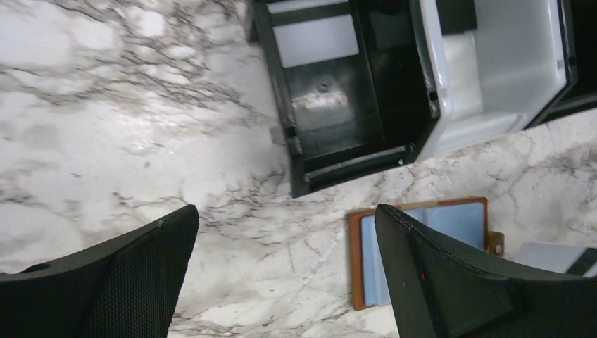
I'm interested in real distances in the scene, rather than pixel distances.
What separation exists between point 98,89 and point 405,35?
9.83 inches

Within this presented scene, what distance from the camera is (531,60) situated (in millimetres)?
265

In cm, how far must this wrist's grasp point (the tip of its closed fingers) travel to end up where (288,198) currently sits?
14.3

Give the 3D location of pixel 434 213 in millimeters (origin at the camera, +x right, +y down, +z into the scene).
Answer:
(138, 42, 316)

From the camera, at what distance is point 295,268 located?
0.986 ft

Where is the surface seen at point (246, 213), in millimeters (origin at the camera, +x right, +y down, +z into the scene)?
(-52, 37, 285)

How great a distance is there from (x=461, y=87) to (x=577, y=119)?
16.5 cm

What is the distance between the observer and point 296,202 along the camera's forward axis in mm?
294

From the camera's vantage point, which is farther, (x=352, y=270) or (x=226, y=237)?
(x=352, y=270)

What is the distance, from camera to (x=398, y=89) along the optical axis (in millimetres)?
260

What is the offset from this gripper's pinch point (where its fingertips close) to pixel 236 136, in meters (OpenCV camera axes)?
(-0.051, -0.051, 0.127)

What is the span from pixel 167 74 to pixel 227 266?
0.18 metres

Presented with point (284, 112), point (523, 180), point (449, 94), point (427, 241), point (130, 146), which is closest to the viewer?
point (427, 241)

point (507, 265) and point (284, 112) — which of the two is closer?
point (507, 265)

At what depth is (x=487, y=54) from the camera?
1.001ft

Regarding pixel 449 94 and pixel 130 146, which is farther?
pixel 130 146

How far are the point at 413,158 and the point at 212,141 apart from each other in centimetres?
18.0

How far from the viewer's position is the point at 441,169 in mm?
325

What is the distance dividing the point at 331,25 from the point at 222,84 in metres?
0.11

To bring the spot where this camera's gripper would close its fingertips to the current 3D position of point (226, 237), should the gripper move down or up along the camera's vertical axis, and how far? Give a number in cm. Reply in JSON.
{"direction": "down", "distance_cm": 4.2}

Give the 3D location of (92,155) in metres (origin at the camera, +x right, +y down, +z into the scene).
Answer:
(-0.175, -0.014, 0.252)

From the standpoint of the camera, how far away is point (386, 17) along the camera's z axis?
0.25 m

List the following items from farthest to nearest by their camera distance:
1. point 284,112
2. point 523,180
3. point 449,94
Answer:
point 523,180
point 449,94
point 284,112

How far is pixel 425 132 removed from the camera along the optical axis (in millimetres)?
245

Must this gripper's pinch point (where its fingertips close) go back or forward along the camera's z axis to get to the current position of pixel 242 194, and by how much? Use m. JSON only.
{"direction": "forward", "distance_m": 0.133}

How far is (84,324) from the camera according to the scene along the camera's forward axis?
0.07 meters

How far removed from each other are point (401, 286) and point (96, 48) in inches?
11.11
